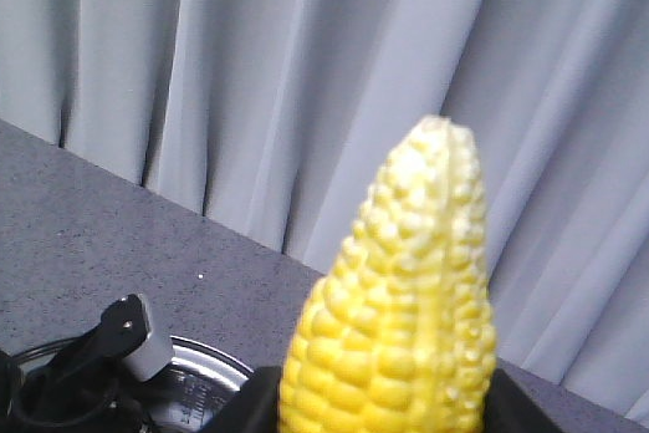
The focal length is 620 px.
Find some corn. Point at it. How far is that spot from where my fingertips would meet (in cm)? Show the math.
Where the fingertips would meet: at (376, 419), depth ~ 12.0 cm
Corn: at (391, 362), depth ~ 9.3 cm
Forward = object depth - fingertip depth = 9.3 - 12.0 = -2.7 cm
Right of the fingertips ~ 0.2 cm
Down from the fingertips ~ -1.5 cm
Distance = sqrt(forward**2 + right**2 + down**2) = sqrt((-2.7)**2 + 0.2**2 + (-1.5)**2) = 3.1 cm
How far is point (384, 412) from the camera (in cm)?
9.3
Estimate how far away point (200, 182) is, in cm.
79.5
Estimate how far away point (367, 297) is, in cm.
9.6
